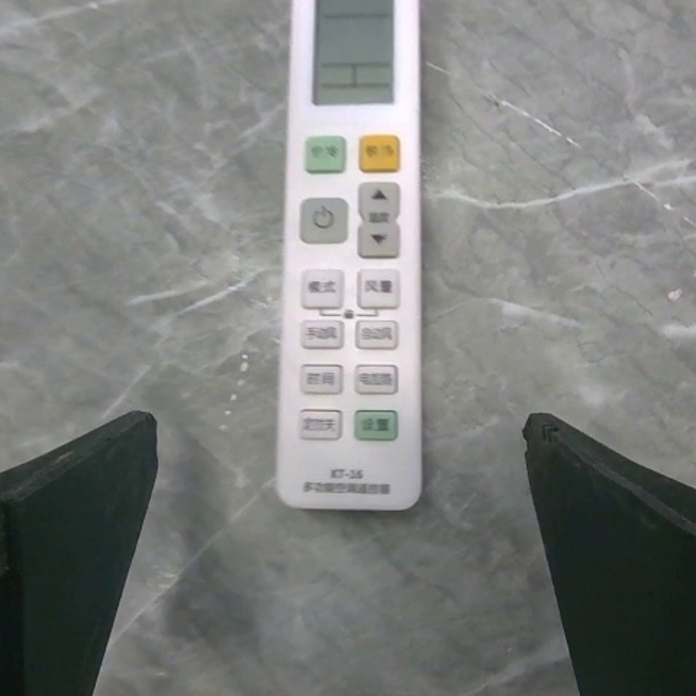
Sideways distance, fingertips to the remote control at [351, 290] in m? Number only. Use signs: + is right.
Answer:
0.003
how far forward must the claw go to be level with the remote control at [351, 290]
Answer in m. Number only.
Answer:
0.030
